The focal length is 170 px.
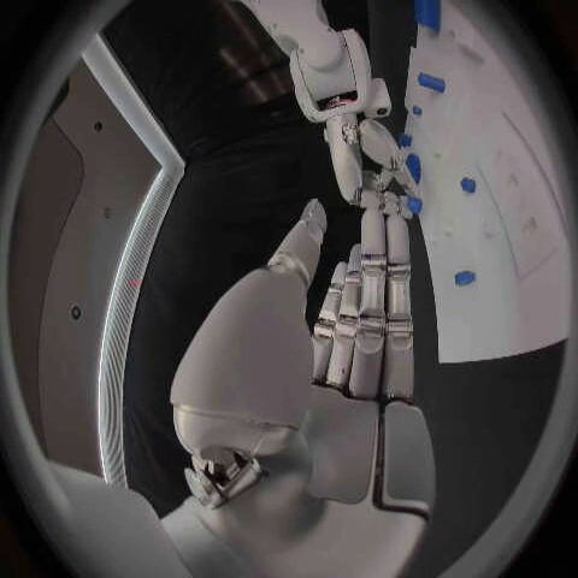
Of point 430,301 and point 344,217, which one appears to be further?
point 344,217

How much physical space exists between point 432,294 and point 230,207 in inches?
38.53

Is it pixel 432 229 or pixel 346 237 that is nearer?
pixel 432 229

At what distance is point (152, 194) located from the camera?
3.051 feet

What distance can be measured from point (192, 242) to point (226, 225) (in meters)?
0.24

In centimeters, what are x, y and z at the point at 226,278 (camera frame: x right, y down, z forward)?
(-30.7, -4.2, 75.3)

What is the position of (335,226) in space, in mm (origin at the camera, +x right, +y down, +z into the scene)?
(199, -230, 724)

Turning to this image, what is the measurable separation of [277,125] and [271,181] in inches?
22.97

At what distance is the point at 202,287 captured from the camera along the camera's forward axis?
0.76m

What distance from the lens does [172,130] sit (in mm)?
915

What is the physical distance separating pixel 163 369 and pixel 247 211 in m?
0.82

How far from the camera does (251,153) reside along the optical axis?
1.03 meters

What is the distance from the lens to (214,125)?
101.2 cm

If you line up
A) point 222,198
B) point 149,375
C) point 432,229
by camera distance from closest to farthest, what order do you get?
point 432,229 → point 149,375 → point 222,198

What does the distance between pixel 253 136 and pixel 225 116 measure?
27.0cm

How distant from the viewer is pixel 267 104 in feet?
3.15

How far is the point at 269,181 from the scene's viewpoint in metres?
0.90

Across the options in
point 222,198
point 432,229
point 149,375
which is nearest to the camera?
point 432,229

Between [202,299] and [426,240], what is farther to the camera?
[202,299]

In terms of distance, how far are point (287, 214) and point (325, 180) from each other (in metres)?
0.28

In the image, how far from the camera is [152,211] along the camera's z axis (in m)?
0.94

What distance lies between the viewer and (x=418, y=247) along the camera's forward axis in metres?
0.26

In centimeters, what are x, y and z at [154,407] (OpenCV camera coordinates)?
(-72.5, 50.0, 61.3)
